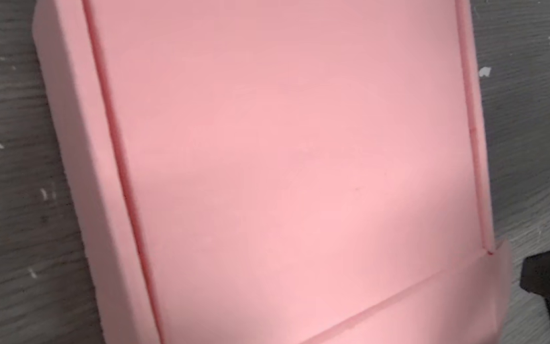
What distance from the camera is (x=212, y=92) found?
0.117 metres

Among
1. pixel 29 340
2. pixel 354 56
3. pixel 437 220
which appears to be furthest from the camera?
pixel 437 220

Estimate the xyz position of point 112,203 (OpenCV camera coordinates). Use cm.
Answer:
(-3.7, 0.7, 9.9)

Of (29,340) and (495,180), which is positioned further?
(495,180)

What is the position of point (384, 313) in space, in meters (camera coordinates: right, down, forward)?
(0.036, 0.044, 0.148)

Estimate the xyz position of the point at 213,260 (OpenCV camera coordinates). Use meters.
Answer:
(-0.016, 0.021, 0.112)

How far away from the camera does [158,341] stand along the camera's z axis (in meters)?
0.101

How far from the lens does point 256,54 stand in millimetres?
126

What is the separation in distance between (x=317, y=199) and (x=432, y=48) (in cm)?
7.6

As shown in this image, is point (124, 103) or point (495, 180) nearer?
point (124, 103)

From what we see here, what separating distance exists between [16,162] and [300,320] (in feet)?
0.304

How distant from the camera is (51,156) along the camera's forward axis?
0.422ft

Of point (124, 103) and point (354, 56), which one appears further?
point (354, 56)

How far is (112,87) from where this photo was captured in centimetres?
10.1

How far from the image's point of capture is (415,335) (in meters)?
0.158

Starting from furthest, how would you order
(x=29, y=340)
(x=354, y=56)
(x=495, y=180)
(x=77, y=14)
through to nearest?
1. (x=495, y=180)
2. (x=354, y=56)
3. (x=29, y=340)
4. (x=77, y=14)

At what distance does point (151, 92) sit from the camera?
0.106 meters

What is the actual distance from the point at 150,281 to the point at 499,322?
0.524 ft

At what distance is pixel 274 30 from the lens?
131 millimetres

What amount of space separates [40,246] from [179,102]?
0.060m

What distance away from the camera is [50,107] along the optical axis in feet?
0.417

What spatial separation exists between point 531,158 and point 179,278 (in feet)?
0.879
